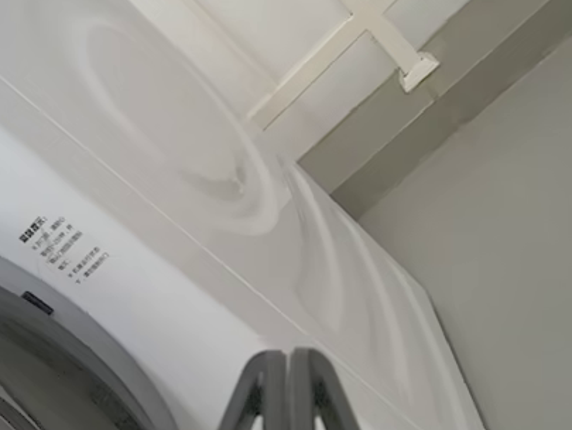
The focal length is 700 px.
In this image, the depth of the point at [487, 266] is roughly 37.6 inches.
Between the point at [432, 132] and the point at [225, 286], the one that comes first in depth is the point at [225, 286].
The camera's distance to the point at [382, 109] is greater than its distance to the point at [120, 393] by 39.0 inches.
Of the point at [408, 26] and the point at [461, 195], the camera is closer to the point at [461, 195].
